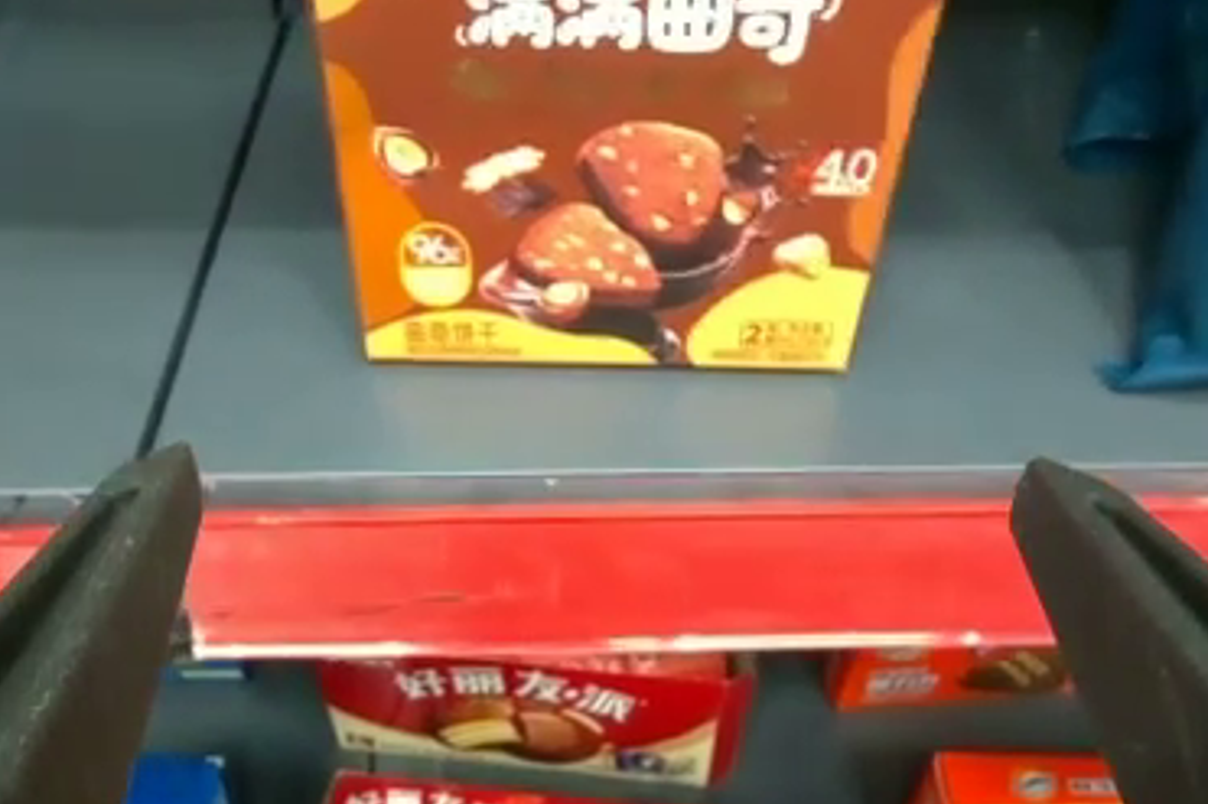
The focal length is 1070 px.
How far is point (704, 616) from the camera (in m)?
0.28
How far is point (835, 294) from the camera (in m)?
0.28
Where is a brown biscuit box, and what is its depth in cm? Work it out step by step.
Location: (620, 96)
Endpoints: (337, 151), (900, 151)
Size in pixels = 900 − 337 = 563 px
Real size ≈ 13.2 cm
Distance from the camera = focal length × real size / size in pixels = 1070 × 13.2 / 563 = 25.1 cm
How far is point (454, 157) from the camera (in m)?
0.25
